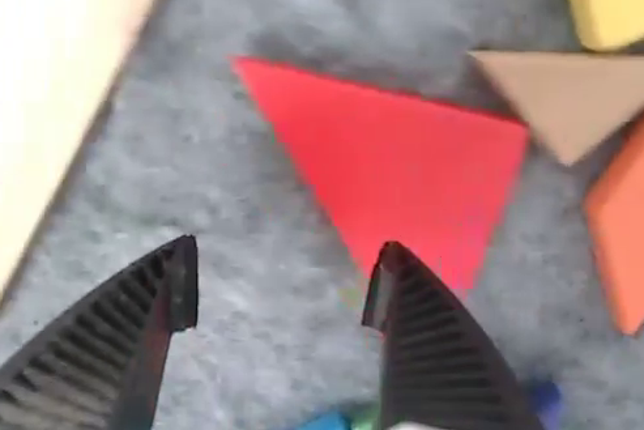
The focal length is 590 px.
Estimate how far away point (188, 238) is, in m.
0.118
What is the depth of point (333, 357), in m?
0.158
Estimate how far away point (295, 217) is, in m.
0.147
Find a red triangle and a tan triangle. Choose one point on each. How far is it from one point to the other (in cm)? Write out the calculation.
Red triangle: at (396, 165), depth ≈ 13.7 cm
Tan triangle: at (572, 99), depth ≈ 13.0 cm
Offset across the image ≈ 3.9 cm
Depth offset = 13.7 - 13.0 = 0.7 cm
Straight-line distance = sqrt(offset across the image^2 + depth offset^2) = sqrt(3.9^2 + 0.7^2) = 4.0 cm
